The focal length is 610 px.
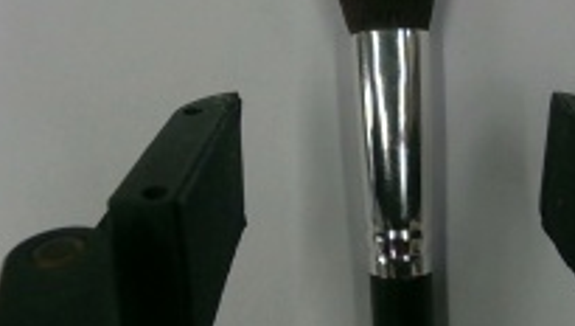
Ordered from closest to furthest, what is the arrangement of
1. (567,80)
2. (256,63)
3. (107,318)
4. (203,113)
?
(107,318) < (203,113) < (567,80) < (256,63)

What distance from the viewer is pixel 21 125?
0.514 ft

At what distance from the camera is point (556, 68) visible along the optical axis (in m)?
0.114

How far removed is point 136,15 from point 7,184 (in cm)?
5.4

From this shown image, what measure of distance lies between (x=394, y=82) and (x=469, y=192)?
0.029 m

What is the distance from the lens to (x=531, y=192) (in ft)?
0.386

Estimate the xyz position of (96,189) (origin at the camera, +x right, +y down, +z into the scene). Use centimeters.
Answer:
(-4.5, 0.6, 15.0)

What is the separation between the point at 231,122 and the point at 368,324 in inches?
2.39

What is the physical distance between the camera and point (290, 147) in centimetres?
13.4

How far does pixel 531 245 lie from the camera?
0.389ft

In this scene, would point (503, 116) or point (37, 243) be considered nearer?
point (37, 243)

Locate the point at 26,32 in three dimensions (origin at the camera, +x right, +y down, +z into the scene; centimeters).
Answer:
(-6.4, -3.3, 15.5)

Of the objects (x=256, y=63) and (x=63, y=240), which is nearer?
(x=63, y=240)

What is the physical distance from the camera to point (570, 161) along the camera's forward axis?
8.6 cm

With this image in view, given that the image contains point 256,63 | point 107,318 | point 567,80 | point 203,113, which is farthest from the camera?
point 256,63

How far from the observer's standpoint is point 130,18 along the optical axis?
0.145 m

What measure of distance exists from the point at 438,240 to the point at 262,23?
0.060 m

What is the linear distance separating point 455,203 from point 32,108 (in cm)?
10.4

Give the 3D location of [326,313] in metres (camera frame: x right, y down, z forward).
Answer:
(0.009, 0.032, 0.134)

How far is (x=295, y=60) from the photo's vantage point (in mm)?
132

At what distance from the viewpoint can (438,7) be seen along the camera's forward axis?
0.397 feet

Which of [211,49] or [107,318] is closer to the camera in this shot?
[107,318]
